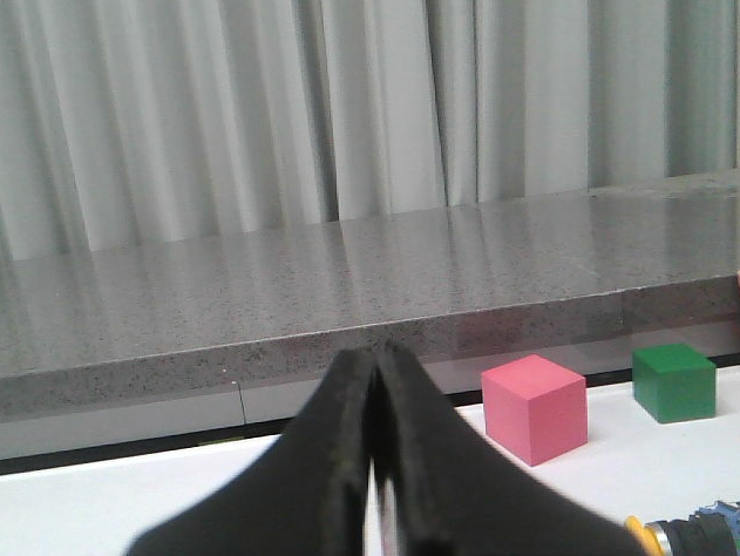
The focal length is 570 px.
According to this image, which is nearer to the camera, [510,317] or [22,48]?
[510,317]

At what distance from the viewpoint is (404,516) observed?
0.070m

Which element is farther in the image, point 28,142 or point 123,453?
point 28,142

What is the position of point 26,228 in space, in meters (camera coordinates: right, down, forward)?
(-0.688, -0.101, 1.162)

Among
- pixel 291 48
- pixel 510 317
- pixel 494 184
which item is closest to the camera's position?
pixel 510 317

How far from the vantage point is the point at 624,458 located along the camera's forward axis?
0.468 m

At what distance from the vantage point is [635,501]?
16.54 inches

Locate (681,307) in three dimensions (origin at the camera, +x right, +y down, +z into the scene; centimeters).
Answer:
(30.2, 2.9, 56.2)

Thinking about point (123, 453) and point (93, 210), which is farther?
point (93, 210)

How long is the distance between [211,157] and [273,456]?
1173 mm

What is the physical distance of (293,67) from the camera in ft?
3.614

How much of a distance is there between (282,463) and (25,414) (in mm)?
583

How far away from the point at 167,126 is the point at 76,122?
0.171 metres

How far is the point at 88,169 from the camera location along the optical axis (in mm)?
1144

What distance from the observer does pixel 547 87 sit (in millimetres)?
1162

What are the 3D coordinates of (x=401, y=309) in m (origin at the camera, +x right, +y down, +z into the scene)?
(0.032, 0.031, 0.582)

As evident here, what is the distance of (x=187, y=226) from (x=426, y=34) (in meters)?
0.612

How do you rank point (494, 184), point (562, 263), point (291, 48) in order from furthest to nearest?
1. point (494, 184)
2. point (291, 48)
3. point (562, 263)

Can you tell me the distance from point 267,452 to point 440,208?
44.07 inches

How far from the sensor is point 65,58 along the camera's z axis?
3.568 feet

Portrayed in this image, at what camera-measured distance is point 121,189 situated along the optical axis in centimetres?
119.0

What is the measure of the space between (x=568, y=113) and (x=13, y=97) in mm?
1096

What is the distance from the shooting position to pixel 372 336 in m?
0.553
